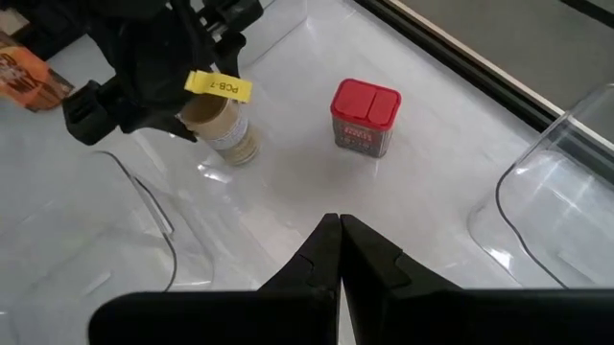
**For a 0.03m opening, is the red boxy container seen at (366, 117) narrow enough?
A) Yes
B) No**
B

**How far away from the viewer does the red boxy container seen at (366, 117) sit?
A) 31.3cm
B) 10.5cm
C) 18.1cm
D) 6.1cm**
A

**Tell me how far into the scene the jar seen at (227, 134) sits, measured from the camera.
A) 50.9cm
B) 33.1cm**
B

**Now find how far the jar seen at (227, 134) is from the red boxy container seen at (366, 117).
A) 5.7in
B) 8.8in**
A

